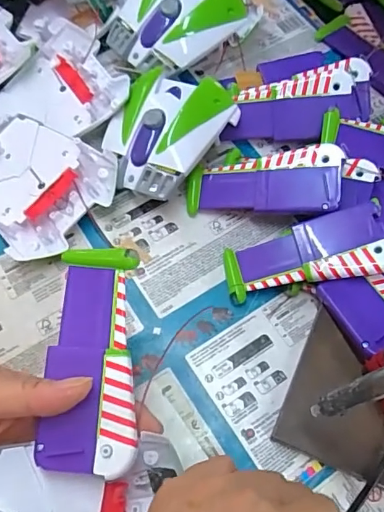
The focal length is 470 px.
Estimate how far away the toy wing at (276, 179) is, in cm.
36.4
